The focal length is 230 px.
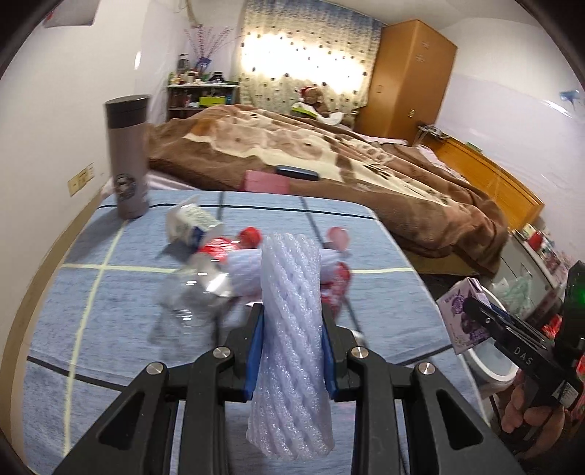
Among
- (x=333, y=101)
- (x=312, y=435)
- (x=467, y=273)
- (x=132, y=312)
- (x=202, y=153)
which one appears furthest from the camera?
(x=333, y=101)

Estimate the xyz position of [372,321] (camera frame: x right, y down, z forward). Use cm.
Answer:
(10.4, 8.6, 25.8)

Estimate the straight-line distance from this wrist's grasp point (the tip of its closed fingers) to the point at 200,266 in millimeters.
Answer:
111

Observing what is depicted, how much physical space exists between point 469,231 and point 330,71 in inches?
88.75

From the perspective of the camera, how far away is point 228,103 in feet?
5.688

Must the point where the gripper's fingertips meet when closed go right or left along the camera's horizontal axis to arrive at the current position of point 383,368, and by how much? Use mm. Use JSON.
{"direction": "right", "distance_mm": 32}

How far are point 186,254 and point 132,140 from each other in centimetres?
18.5

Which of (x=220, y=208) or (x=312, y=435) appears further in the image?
(x=220, y=208)

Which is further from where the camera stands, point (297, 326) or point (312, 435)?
point (297, 326)

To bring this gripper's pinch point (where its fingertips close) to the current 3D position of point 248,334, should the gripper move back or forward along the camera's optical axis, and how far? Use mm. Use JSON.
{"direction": "back", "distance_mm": 44}

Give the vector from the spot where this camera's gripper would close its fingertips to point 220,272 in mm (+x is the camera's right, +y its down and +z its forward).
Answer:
(-62, -17, 66)

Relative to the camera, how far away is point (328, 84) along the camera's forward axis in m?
1.976

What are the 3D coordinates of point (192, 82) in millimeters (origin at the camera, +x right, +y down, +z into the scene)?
(-917, -1626, 1540)

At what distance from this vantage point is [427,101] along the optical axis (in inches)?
58.11

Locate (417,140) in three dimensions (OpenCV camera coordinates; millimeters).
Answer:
(1204, -1052, 1672)

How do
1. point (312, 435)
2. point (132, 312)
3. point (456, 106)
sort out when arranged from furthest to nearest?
point (456, 106) → point (132, 312) → point (312, 435)

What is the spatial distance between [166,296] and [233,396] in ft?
0.614

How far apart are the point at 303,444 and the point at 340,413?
0.137 m

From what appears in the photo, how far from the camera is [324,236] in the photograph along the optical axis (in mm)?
369

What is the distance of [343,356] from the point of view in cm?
7.5

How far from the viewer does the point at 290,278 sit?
0.369 ft

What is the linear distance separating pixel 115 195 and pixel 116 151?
7.8cm

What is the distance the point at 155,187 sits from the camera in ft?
1.462

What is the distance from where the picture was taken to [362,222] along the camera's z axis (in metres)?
0.430

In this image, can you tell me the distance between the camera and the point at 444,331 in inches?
10.24

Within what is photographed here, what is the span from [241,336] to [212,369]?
0.072ft

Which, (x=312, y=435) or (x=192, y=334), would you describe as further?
(x=192, y=334)
